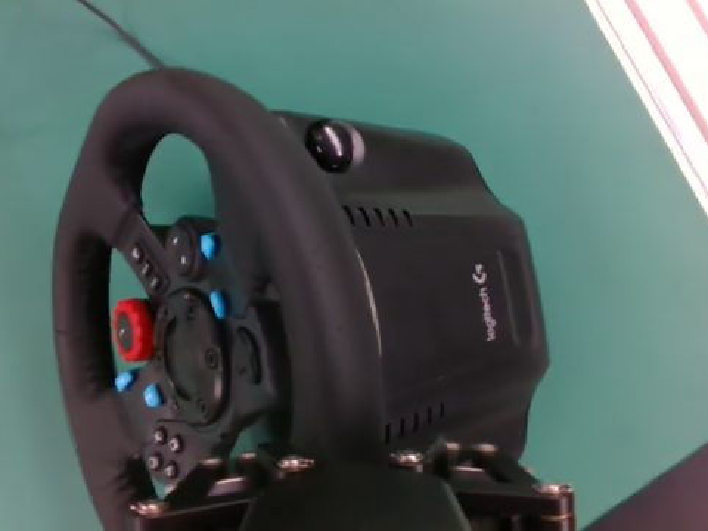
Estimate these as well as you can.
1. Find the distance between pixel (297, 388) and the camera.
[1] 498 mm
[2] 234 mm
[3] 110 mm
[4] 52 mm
[2]
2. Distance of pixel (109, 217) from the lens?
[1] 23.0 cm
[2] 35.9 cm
[2]
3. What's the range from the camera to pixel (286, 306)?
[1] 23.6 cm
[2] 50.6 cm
[1]
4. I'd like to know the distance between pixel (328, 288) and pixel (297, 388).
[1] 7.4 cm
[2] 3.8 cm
[2]
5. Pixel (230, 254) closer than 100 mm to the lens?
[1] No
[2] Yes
[1]
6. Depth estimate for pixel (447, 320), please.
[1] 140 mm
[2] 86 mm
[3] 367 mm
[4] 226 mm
[3]
